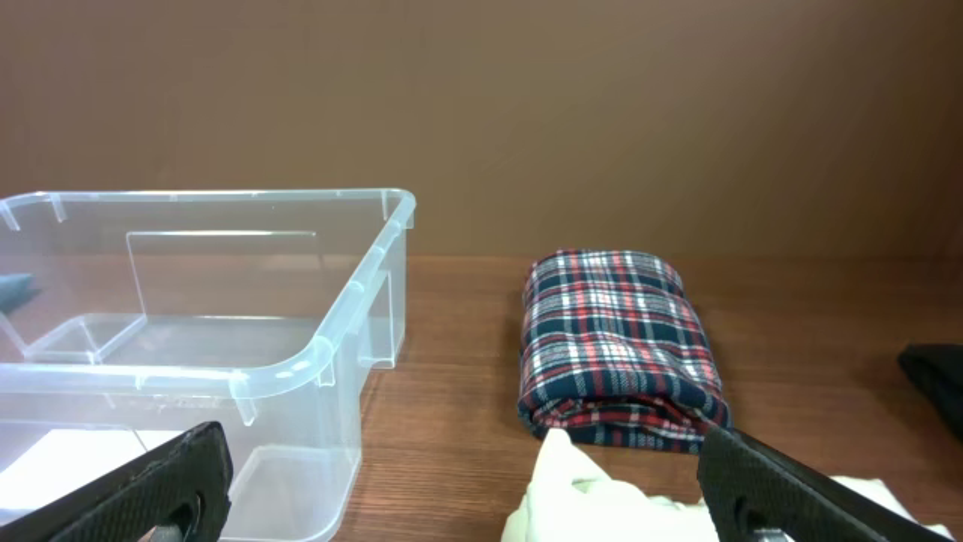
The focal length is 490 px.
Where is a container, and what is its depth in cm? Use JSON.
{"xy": [202, 307], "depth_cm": 50.3}
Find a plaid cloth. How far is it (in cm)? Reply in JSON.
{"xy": [620, 377], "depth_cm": 32.3}
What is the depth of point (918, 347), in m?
0.406
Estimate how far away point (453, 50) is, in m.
0.530
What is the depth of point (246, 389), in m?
0.224
